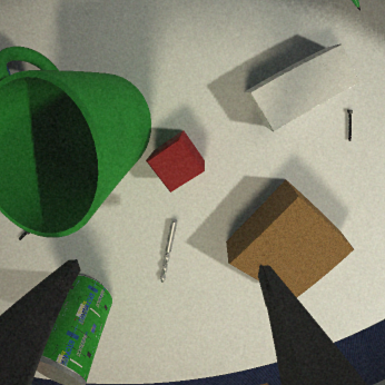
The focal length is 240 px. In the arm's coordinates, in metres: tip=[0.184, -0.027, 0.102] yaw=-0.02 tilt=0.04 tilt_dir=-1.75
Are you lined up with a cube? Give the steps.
Cube: pixel (176, 161)
Spot straight below the gripper: (179, 200)
Offset right in the picture: about 0.003 m
Offset up in the picture: about 0.046 m
Picture right, in the arm's axes = (cos(yaw), sin(yaw)) = (cos(-0.02), sin(-0.02)) = (1.000, -0.020)
Picture up, in the arm's axes = (-sin(yaw), cos(yaw)) = (0.020, 1.000)
Move = offset right * picture right + offset up * picture up = 0.003 * (1.000, -0.020) + 0.046 * (0.020, 1.000) = (0.004, 0.046) m
Target = tip + move = (0.184, -0.027) + (0.004, 0.046) = (0.188, 0.019) m
Length of the move = sqrt(0.004^2 + 0.046^2) = 0.046 m
Lined up (within 0.02 m)? 0.046 >= 0.02, so no
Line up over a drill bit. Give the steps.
Drill bit: pixel (168, 247)
Spot straight below the gripper: (179, 200)
Offset right in the picture: about -0.012 m
Offset up in the picture: about -0.046 m
Picture right, in the arm's axes = (cos(yaw), sin(yaw)) = (cos(-0.02), sin(-0.02)) = (1.000, -0.020)
Picture up, in the arm's axes = (-sin(yaw), cos(yaw)) = (0.020, 1.000)
Move = offset right * picture right + offset up * picture up = -0.012 * (1.000, -0.020) + (-0.046) * (0.020, 1.000) = (-0.013, -0.046) m
Target = tip + move = (0.184, -0.027) + (-0.013, -0.046) = (0.171, -0.073) m
Length of the move = sqrt((-0.013)^2 + (-0.046)^2) = 0.048 m
Already lined up (within 0.02 m)? 0.048 >= 0.02, so no
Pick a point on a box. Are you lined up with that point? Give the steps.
Box: pixel (289, 240)
Spot straight below the gripper: (179, 200)
Offset right in the picture: about 0.092 m
Offset up in the picture: about -0.018 m
Picture right, in the arm's axes = (cos(yaw), sin(yaw)) = (cos(-0.02), sin(-0.02)) = (1.000, -0.020)
Picture up, in the arm's axes = (-sin(yaw), cos(yaw)) = (0.020, 1.000)
Move = offset right * picture right + offset up * picture up = 0.092 * (1.000, -0.020) + (-0.018) * (0.020, 1.000) = (0.092, -0.020) m
Target = tip + move = (0.184, -0.027) + (0.092, -0.020) = (0.276, -0.047) m
Length of the move = sqrt(0.092^2 + (-0.020)^2) = 0.094 m
Lined up (within 0.02 m)? 0.094 >= 0.02, so no
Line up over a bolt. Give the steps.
Bolt: pixel (349, 124)
Spot straight below the gripper: (179, 200)
Offset right in the picture: about 0.146 m
Offset up in the picture: about 0.078 m
Picture right, in the arm's axes = (cos(yaw), sin(yaw)) = (cos(-0.02), sin(-0.02)) = (1.000, -0.020)
Picture up, in the arm's axes = (-sin(yaw), cos(yaw)) = (0.020, 1.000)
Move = offset right * picture right + offset up * picture up = 0.146 * (1.000, -0.020) + 0.078 * (0.020, 1.000) = (0.148, 0.075) m
Target = tip + move = (0.184, -0.027) + (0.148, 0.075) = (0.332, 0.048) m
Length of the move = sqrt(0.148^2 + 0.075^2) = 0.166 m
Already lined up (within 0.02 m)? 0.166 >= 0.02, so no
